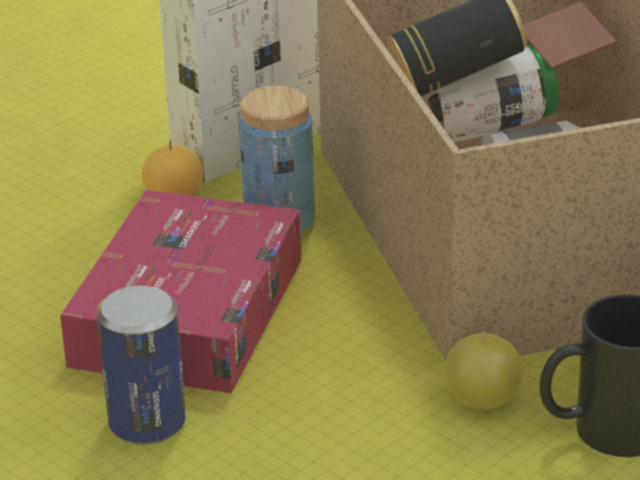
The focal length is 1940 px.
**Question:** Give me the range from the camera to the tile at (567, 35). Use meters. Tell me briefly.
**Answer:** Roughly 1.93 meters from the viewpoint.

**Question:** Is distance camera to the box at (205, 275) smaller than 4 meters?
**Answer:** Yep.

**Question:** what is distance of the can at (141, 364) to the camera
Use meters. Tell me briefly.
**Answer:** Estimated at 1.58 meters.

**Question:** Find the real distance, not the image one, between the mug at (604, 377) and the box at (205, 275). Use meters. Tell me briefly.
**Answer:** Estimated: 0.38 meters.

**Question:** Could you estimate how far the mug at (604, 377) is from the camera, in meters? Tell me briefly.
**Answer:** Approximately 1.57 meters.

**Question:** What distance separates the spot at (589, 411) from the camera, in meters? Tell me briefly.
**Answer:** 1.60 meters.

